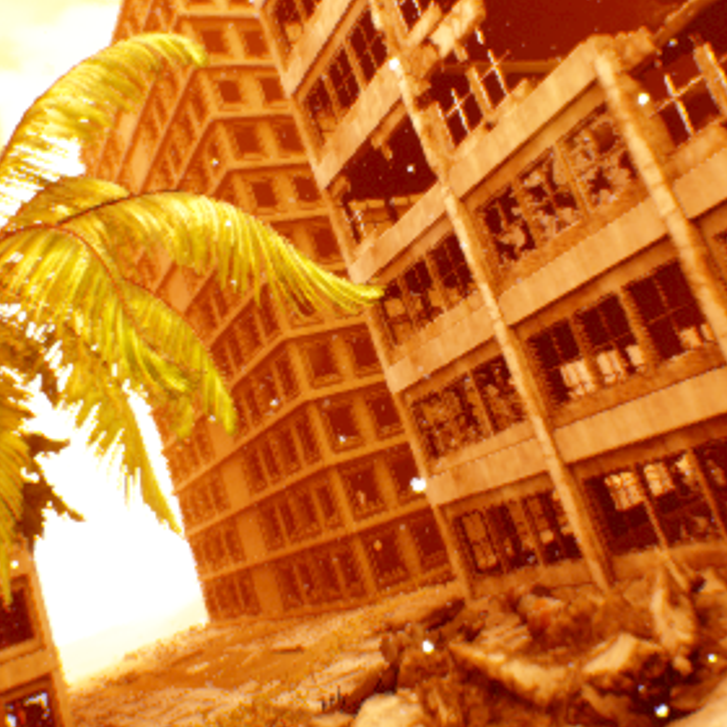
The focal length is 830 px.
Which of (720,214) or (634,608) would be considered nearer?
(634,608)

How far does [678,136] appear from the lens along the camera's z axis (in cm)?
1936

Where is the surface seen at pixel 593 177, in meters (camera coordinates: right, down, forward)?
(5.79, -4.73, 20.64)

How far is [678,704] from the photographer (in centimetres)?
802

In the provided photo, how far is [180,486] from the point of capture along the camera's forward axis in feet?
188

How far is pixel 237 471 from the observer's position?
48.5 metres

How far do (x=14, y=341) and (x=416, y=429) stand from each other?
14.0 meters

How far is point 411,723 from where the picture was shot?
33.0ft

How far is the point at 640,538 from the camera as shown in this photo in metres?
21.0

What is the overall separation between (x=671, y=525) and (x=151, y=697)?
2265cm

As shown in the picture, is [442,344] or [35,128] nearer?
[35,128]

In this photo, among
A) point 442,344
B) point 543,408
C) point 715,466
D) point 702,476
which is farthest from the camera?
point 715,466

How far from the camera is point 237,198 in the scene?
40.7 m

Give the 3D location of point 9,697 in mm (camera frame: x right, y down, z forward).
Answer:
(-10454, 9736, 25255)

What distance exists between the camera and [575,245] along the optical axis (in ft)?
51.0

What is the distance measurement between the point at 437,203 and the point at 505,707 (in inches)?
457

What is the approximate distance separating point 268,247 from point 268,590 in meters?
42.2

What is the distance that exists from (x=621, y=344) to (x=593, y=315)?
408cm

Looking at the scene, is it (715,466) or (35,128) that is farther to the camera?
(715,466)

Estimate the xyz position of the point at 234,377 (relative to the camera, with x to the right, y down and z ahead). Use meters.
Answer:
(-6.91, 0.62, 44.88)

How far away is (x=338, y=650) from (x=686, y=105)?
16.6 m

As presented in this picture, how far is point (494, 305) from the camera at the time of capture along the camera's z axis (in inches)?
691

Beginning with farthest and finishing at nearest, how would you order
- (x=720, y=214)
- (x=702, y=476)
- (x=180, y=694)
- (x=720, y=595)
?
(x=180, y=694), (x=702, y=476), (x=720, y=214), (x=720, y=595)
